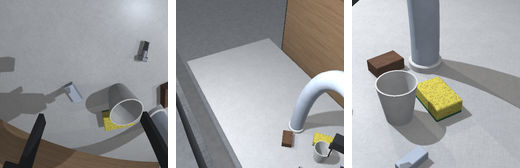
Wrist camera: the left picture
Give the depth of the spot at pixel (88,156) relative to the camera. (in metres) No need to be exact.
0.66

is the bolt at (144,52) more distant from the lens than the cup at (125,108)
no

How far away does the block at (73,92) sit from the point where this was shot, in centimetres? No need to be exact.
31

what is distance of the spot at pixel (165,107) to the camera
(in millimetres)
327

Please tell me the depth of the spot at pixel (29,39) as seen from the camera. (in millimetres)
259

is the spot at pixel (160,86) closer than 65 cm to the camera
yes

